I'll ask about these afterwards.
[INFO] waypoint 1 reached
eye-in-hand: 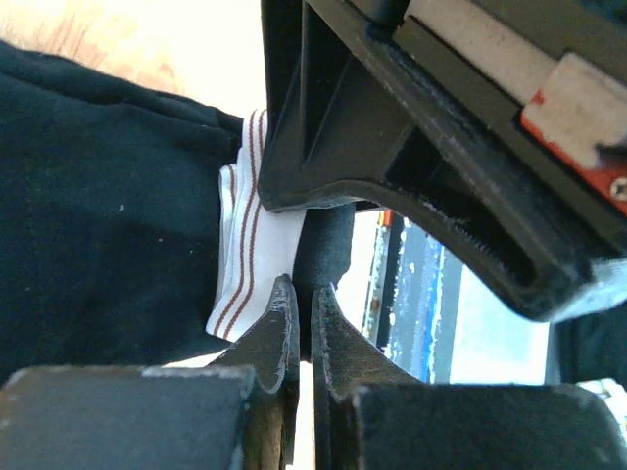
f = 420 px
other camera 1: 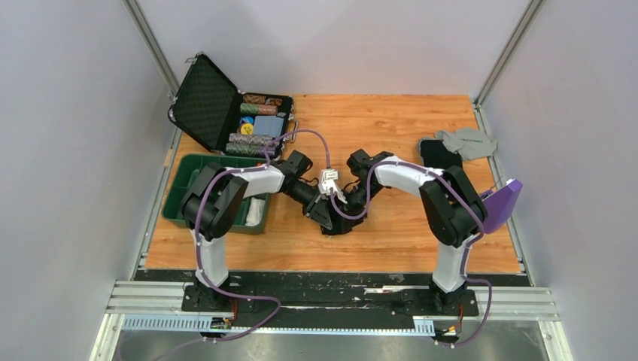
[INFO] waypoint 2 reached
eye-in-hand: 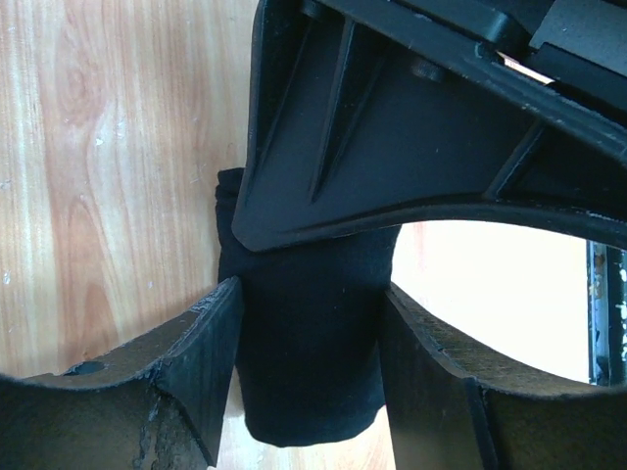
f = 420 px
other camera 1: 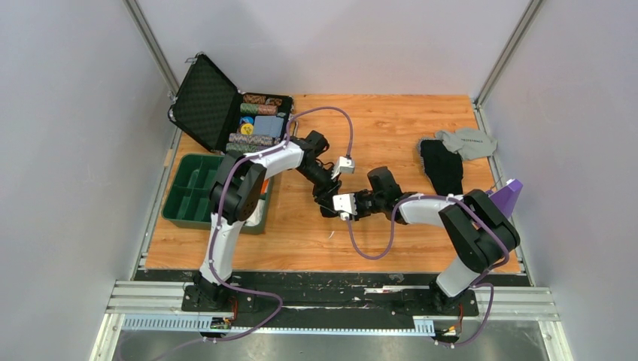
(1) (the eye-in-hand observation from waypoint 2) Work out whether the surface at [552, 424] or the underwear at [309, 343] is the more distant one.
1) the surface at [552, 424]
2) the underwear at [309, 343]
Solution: 2
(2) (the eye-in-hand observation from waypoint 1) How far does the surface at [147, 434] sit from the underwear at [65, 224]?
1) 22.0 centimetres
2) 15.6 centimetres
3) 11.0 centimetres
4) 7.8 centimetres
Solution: 3
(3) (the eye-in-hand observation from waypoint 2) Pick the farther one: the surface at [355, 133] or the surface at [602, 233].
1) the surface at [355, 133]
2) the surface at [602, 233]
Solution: 1
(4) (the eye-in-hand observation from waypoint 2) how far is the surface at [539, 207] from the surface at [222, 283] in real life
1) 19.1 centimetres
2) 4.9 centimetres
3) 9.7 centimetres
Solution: 3
